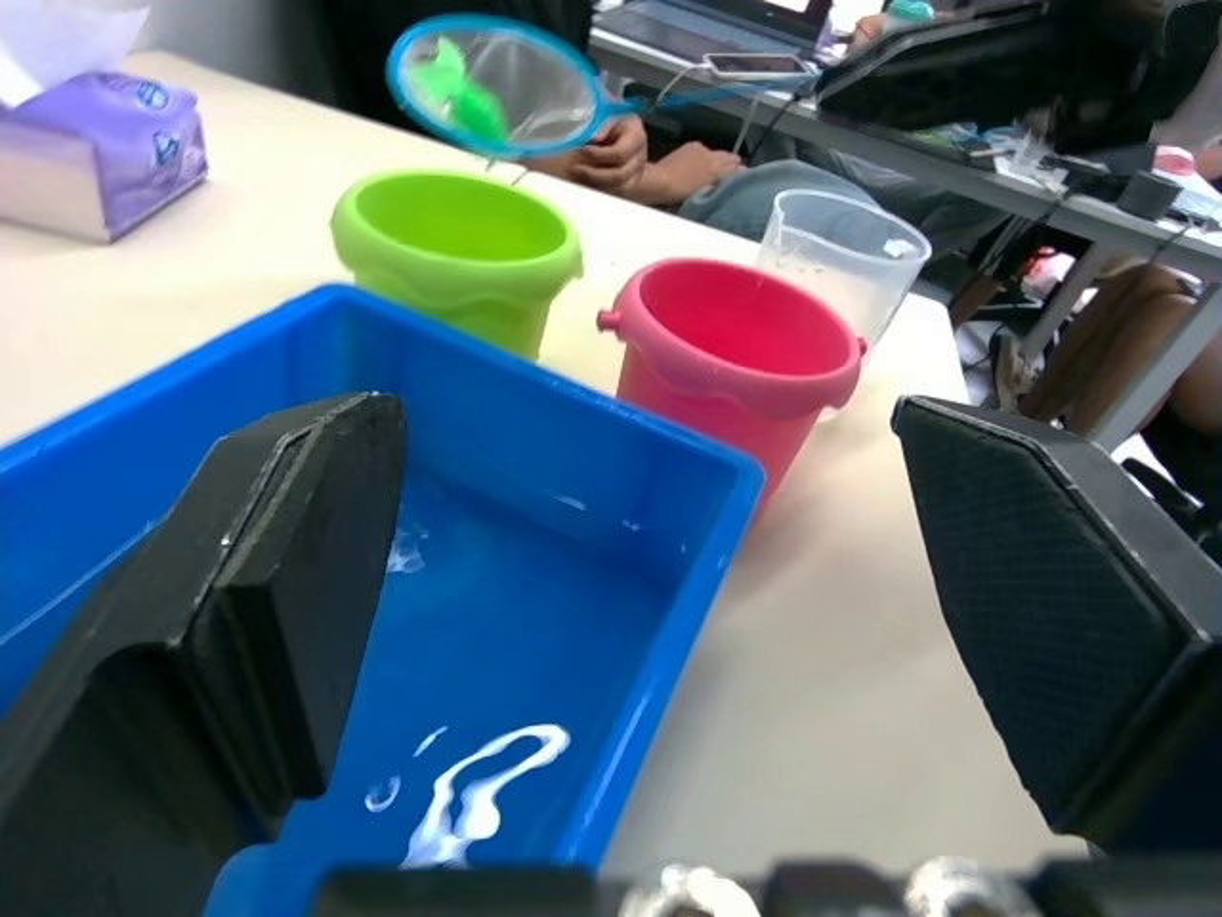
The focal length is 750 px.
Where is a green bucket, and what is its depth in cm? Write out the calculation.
Location: (506, 266)
Endpoints: (343, 196), (561, 290)
Apparent size = √((561 − 343)² + (290 − 196)²) = 237 px
True size ≈ 10.8 cm
Distance = focal length × true size / apparent size = 750 × 10.8 / 237 = 34.2 cm
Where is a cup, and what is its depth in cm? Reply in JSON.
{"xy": [854, 256], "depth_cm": 37.0}
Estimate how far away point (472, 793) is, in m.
0.219
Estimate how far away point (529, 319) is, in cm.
33.8
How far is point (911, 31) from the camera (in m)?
0.266
